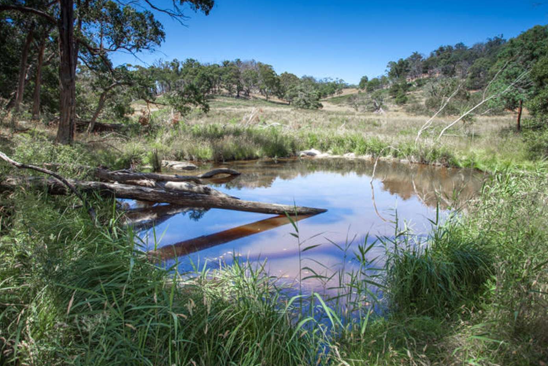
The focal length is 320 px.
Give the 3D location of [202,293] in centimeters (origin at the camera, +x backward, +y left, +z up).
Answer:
(-250, 55, -86)

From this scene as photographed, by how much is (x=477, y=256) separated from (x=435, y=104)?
95.5 ft

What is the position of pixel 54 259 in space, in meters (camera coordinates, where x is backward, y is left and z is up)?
(-2.57, 1.74, -0.60)

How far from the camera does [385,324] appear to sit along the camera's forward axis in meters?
2.68

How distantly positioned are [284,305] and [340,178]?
886cm

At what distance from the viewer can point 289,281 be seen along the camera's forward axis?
401 cm

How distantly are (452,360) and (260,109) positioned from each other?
107ft

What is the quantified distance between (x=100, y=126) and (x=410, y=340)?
17.9 meters

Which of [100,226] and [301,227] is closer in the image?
[100,226]

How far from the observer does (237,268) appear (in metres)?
3.19

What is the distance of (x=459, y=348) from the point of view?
7.08 feet

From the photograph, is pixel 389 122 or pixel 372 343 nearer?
pixel 372 343

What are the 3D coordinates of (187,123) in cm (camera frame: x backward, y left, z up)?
(-1860, 495, 343)

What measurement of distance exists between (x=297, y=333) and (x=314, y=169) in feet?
36.0

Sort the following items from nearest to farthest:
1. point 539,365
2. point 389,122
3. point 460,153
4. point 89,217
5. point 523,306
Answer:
1. point 539,365
2. point 523,306
3. point 89,217
4. point 460,153
5. point 389,122

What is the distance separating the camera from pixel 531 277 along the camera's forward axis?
2.75 m

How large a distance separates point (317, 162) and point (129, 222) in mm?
10255

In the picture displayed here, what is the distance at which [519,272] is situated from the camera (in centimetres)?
285

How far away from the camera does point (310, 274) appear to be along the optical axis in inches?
166

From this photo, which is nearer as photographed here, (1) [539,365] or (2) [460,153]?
(1) [539,365]

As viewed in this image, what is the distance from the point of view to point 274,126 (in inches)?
801

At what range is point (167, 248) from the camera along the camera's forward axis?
5.15 meters

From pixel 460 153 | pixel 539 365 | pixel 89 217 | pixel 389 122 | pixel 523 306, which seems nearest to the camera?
pixel 539 365
